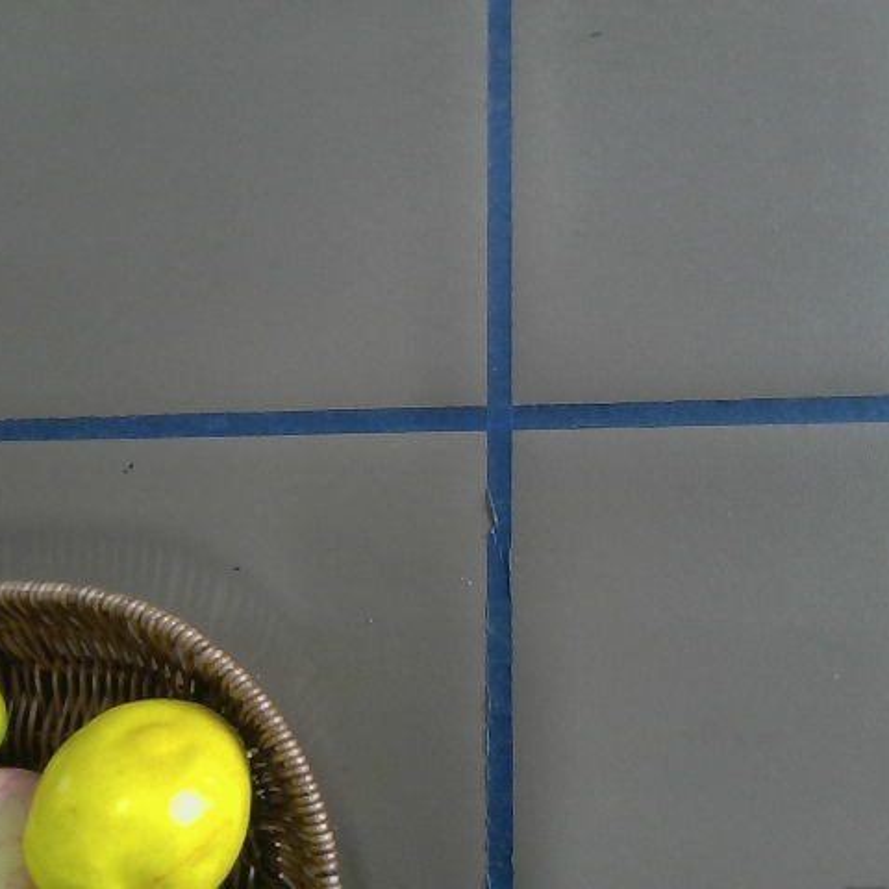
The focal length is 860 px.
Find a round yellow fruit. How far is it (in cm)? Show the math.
Position in the image: (143, 801)
Edges: (36, 793), (250, 793)
Span in the image = 250 - 36 = 214 px
Real span: about 6.8 cm
Depth = focal length * real span / span in the image = 860 * 6.8 / 214 = 27.3 cm
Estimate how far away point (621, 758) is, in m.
0.325
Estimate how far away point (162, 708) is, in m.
0.304
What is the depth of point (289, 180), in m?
0.365
